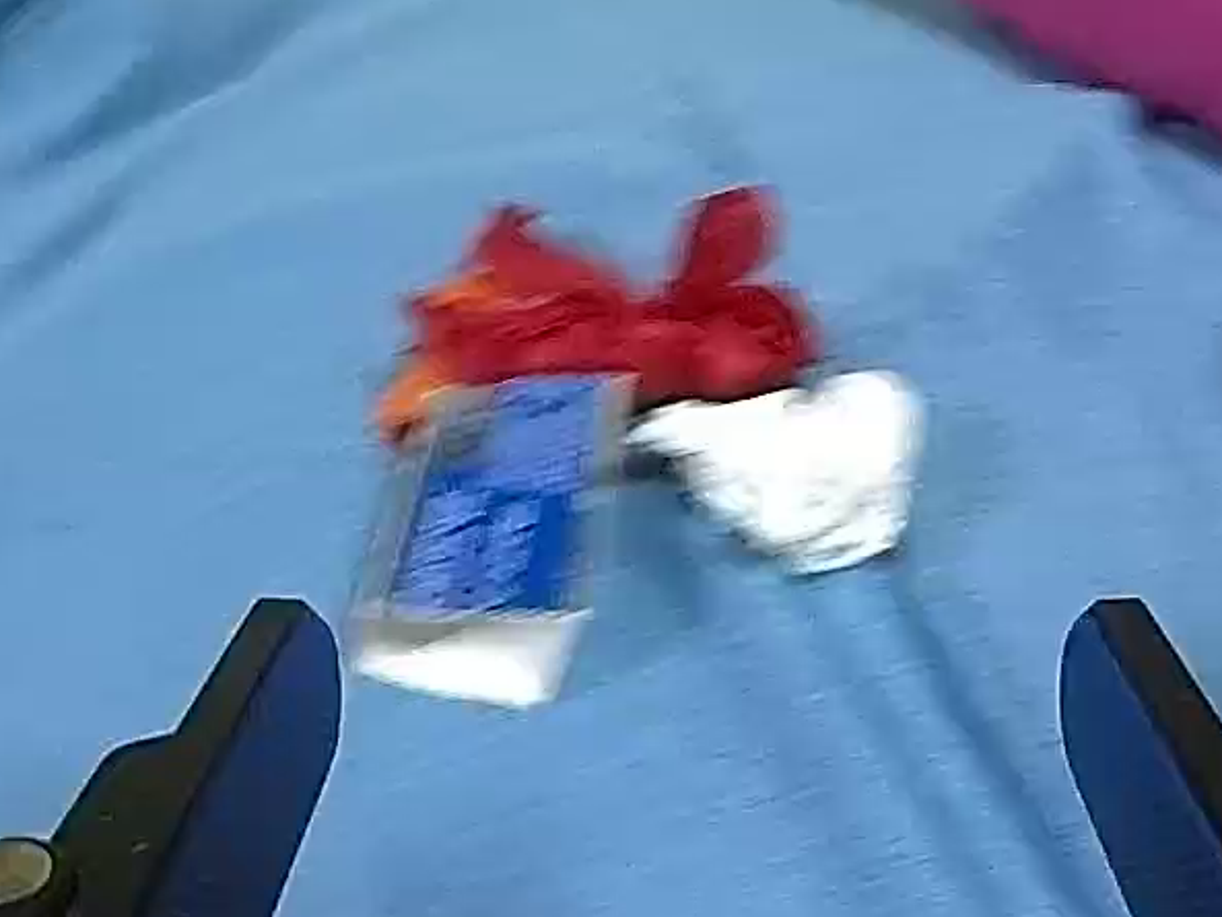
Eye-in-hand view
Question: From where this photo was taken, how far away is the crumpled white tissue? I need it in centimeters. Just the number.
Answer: 34

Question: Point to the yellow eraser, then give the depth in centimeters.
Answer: Not in frame.

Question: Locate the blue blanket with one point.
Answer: <200, 361>

